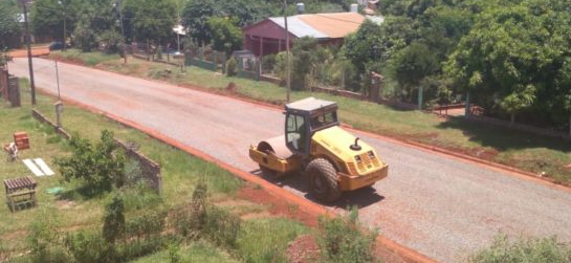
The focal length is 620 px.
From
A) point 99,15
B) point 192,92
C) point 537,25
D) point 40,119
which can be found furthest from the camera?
point 99,15

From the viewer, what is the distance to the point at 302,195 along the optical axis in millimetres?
17157

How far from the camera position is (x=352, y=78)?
32928mm

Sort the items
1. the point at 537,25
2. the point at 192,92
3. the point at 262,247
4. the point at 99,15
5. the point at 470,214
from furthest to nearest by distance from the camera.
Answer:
the point at 99,15
the point at 192,92
the point at 537,25
the point at 470,214
the point at 262,247

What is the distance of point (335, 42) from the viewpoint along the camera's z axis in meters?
45.8

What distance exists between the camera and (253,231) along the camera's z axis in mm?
13780

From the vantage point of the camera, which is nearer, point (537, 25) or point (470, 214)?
point (470, 214)

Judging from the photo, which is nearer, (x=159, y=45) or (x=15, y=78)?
(x=15, y=78)

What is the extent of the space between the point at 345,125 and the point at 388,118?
6.32 ft

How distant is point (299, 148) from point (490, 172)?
20.4ft

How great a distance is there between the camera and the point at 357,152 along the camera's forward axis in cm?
1605

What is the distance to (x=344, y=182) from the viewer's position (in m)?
15.8

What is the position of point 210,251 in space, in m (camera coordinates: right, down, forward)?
(-1.63, 2.60, 13.28)

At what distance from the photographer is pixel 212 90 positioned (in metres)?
37.0

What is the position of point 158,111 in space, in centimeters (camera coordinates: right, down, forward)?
(-639, -100, 3078)

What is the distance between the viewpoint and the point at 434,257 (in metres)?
13.3

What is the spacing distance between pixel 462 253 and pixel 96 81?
35700mm

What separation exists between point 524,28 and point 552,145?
4.01m

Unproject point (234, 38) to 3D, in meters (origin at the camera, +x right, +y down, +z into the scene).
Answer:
(-4.17, -7.57, 49.80)

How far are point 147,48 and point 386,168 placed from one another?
42579 millimetres

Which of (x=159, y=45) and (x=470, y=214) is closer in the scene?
(x=470, y=214)

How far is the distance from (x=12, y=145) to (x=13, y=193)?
662cm

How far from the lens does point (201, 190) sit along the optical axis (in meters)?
13.7
